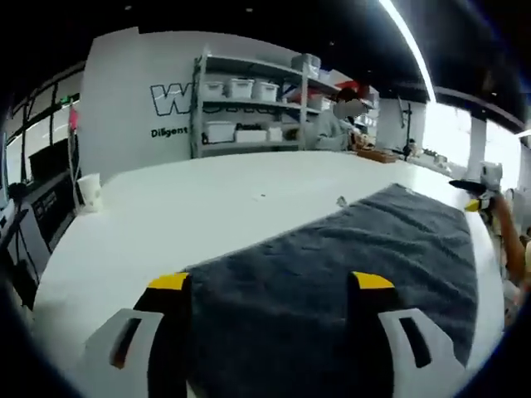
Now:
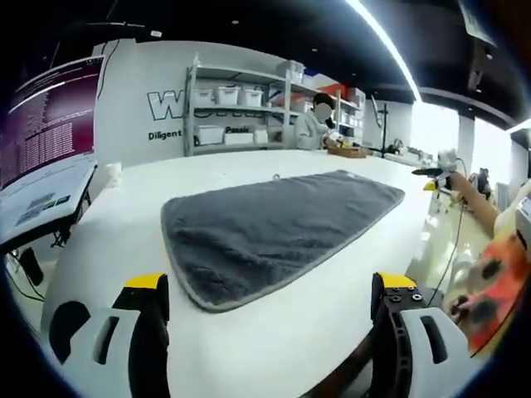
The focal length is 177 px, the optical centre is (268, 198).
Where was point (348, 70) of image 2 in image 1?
[365, 66]
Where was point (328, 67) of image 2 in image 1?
[343, 63]
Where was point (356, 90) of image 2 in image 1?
[370, 88]
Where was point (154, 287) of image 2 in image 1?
on the gripper
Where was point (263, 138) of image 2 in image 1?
[277, 136]
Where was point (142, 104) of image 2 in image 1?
[144, 98]
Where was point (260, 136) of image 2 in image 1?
[274, 134]
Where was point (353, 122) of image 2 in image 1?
[367, 120]
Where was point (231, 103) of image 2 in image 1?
[245, 97]
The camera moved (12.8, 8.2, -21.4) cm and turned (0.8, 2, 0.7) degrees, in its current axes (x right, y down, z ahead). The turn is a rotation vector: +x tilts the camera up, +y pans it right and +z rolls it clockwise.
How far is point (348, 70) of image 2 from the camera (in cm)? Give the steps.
Same point in image 1: (365, 66)
Lens distortion: too large to triangulate
Estimated depth ~ 315.4 cm
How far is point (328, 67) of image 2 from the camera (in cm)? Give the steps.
Same point in image 1: (343, 63)
Lens distortion: too large to triangulate
Estimated depth ~ 321.3 cm
